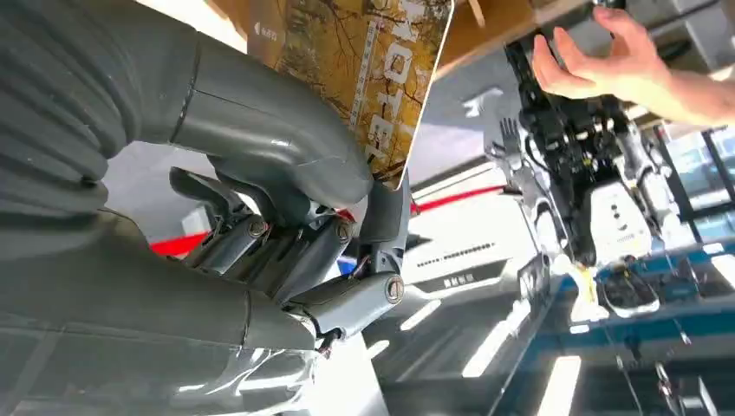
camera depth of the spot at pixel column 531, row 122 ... 1.9 meters
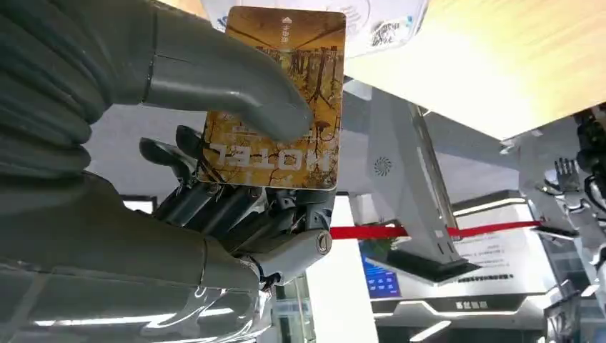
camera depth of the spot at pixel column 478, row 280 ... 6.5 meters
